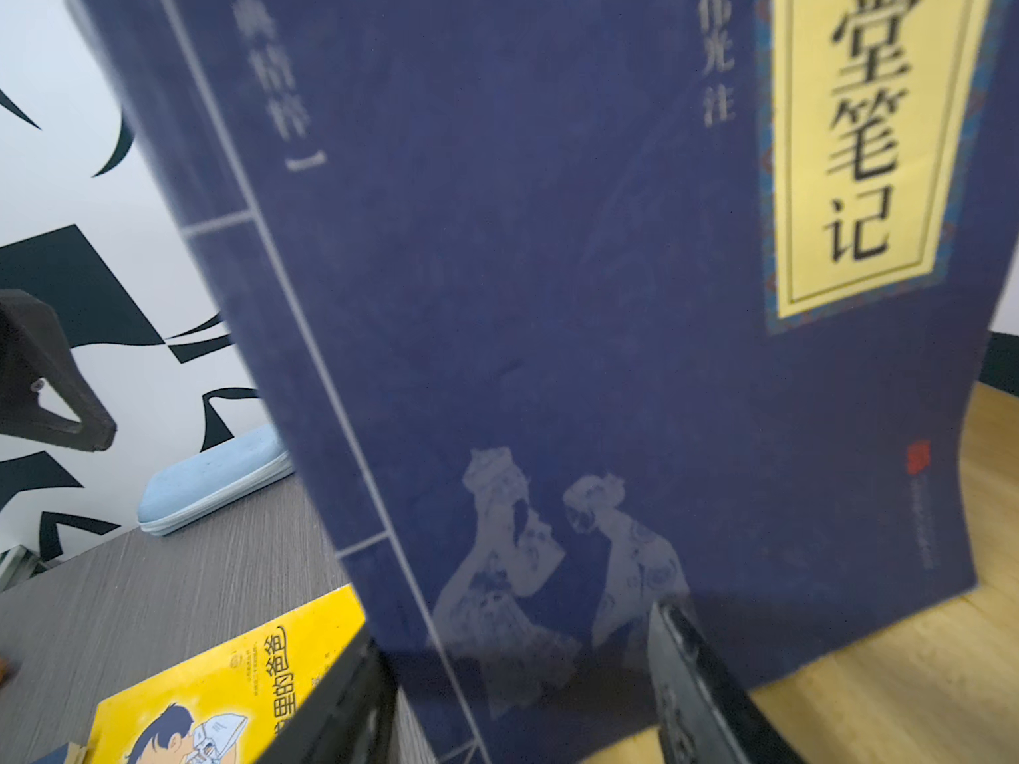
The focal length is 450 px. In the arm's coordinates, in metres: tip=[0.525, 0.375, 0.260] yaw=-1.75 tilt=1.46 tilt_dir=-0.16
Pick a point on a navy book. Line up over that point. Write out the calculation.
Navy book: pixel (600, 230)
Spot straight below the gripper: (525, 625)
Offset right in the picture ≈ 0.026 m
Offset up in the picture ≈ 0.020 m
Picture right, in the arm's axes = (cos(yaw), sin(yaw)) = (cos(-1.75), sin(-1.75)) = (-0.178, -0.984)
Picture up, in the arm's axes = (-sin(yaw), cos(yaw)) = (0.984, -0.178)
Move = offset right × picture right + offset up × picture up = 0.026 × (-0.178, -0.984) + 0.020 × (0.984, -0.178) = (0.015, -0.029) m
New position = tip + move = (0.525, 0.375) + (0.015, -0.029) = (0.540, 0.346) m
Distance to move = √(0.015² + (-0.029)²) = 0.033 m
Lined up to begin with (within 0.02 m)? 0.033 ≥ 0.02, so no
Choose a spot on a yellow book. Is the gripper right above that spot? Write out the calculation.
Yellow book: pixel (209, 712)
Spot straight below the gripper: (525, 625)
Offset right in the picture ≈ -0.277 m
Offset up in the picture ≈ 0.093 m (as if seen from straight overhead; perspective puts the point's pixel below the landing spot)
Picture right, in the arm's axes = (cos(yaw), sin(yaw)) = (cos(-1.75), sin(-1.75)) = (-0.178, -0.984)
Picture up, in the arm's axes = (-sin(yaw), cos(yaw)) = (0.984, -0.178)
Move = offset right × picture right + offset up × picture up = -0.277 × (-0.178, -0.984) + 0.093 × (0.984, -0.178) = (0.141, 0.256) m
New position = tip + move = (0.525, 0.375) + (0.141, 0.256) = (0.666, 0.631) m
Distance to move = √(0.141² + 0.256²) = 0.292 m
Lined up (within 0.02 m)? 0.292 ≥ 0.02, so no
